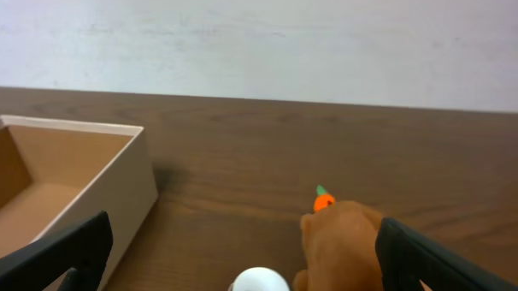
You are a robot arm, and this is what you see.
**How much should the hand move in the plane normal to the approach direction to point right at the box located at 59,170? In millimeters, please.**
left: 235mm; down: 115mm

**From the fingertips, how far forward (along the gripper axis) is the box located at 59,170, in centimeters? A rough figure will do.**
23cm

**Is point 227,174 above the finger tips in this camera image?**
yes

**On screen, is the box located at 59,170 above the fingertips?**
yes

